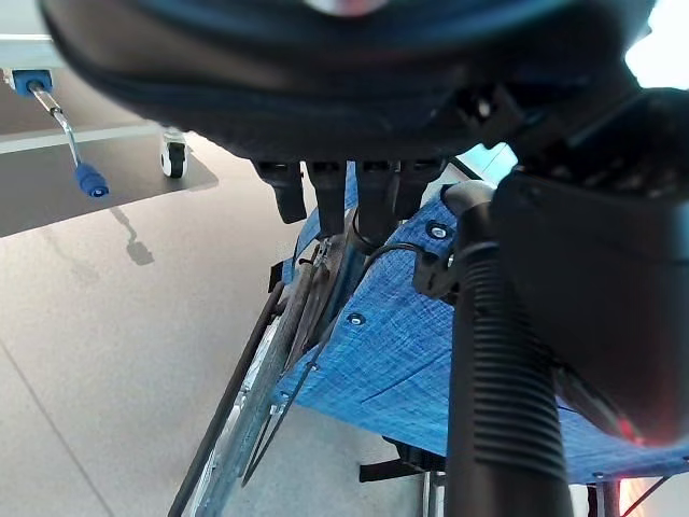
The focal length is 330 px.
Input: Is point (125, 386) at less than 100 cm from the camera? (Y/N)
Output: Y.
Input: As seen in the photo, which lies farther from the camera: point (79, 40) or point (131, 442)?
Output: Point (131, 442).
Input: Identify whichever of point (148, 490) and point (616, 99) lies farther from the camera.
Output: Point (148, 490).
Input: Depth reading at point (475, 58), in cm? Roughly is fine.
Output: 5 cm.
Input: Guess how far point (352, 128) is from the lens. Give it in cm. Roughly is fine.
Output: 7 cm.
